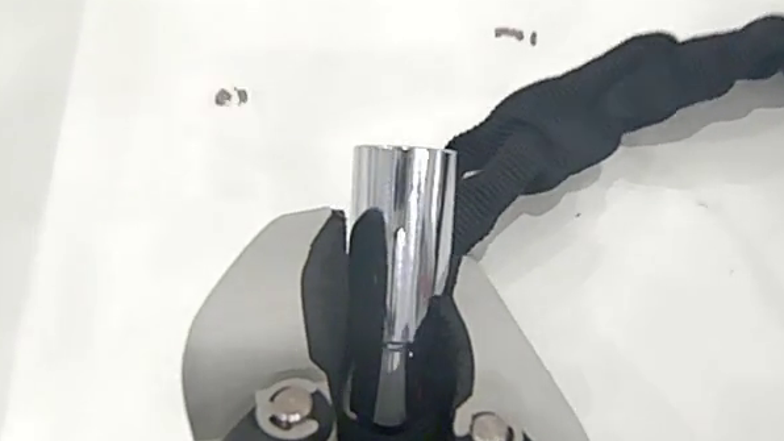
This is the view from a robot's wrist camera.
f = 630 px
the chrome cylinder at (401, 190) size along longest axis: 0.049 m
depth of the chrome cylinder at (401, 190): 0.110 m
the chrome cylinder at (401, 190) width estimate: 0.016 m
